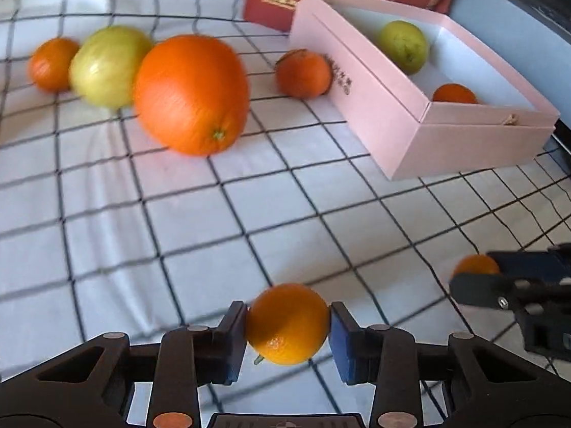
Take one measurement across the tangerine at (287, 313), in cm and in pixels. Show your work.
True span ≈ 3.1 cm
Endpoints: (287, 284), (287, 364)
Span in pixels = 364 − 284 = 80 px
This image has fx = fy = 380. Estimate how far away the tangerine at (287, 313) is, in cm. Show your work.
Depth = focal length × true span ÷ span in pixels = 380 × 3.1 ÷ 80 = 14.7 cm
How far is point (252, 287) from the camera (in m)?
0.186
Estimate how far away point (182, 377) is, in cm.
7.5
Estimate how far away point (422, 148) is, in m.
0.240
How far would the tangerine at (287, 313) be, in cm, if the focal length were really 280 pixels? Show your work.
Depth = focal length × true span ÷ span in pixels = 280 × 3.1 ÷ 80 = 10.8 cm
